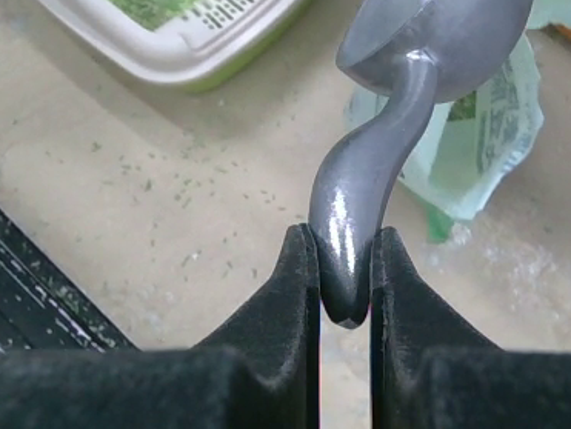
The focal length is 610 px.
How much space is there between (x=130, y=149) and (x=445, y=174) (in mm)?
359

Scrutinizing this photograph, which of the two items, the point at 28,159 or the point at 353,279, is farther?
the point at 28,159

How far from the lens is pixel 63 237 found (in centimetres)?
63.4

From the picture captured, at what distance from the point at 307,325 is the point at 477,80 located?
5.34 inches

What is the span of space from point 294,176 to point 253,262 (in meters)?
0.096

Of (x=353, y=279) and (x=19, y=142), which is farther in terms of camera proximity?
(x=19, y=142)

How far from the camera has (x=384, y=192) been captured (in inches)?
5.71

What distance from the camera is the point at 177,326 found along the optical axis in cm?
59.6

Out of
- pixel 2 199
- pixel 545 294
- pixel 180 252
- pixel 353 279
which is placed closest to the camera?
pixel 353 279

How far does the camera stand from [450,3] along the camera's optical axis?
0.576ft

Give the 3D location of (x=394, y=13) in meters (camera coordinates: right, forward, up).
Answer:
(0.035, 0.187, 0.064)

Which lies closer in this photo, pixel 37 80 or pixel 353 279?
pixel 353 279

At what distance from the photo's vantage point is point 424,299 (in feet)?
0.315

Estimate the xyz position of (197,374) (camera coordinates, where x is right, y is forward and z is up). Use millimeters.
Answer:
(-5, 35, -9)

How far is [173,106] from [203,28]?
115 millimetres

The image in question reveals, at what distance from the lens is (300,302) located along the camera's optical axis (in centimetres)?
9.7

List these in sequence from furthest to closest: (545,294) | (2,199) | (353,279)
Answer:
(2,199) → (545,294) → (353,279)

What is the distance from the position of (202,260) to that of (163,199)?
0.077m

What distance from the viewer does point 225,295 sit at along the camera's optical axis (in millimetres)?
597

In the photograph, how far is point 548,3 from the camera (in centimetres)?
38.9

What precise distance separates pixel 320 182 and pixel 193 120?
20.58 inches

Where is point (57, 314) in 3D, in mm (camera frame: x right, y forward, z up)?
(-216, 611, -95)

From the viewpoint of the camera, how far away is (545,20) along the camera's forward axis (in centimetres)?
40.4
